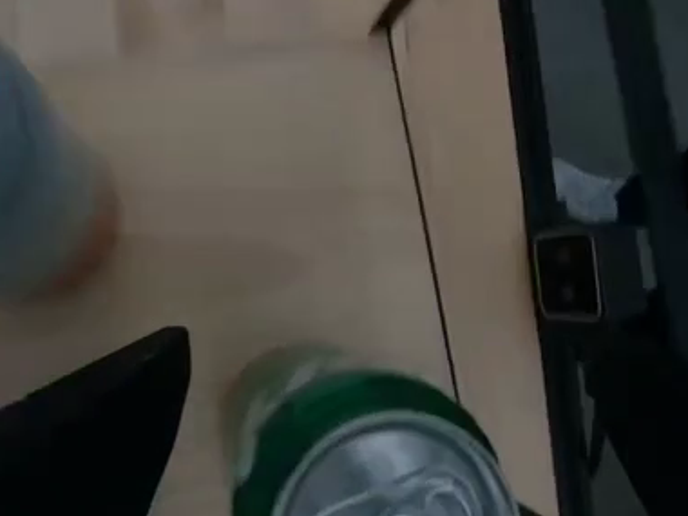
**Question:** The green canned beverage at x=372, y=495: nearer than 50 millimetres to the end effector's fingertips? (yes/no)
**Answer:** Yes

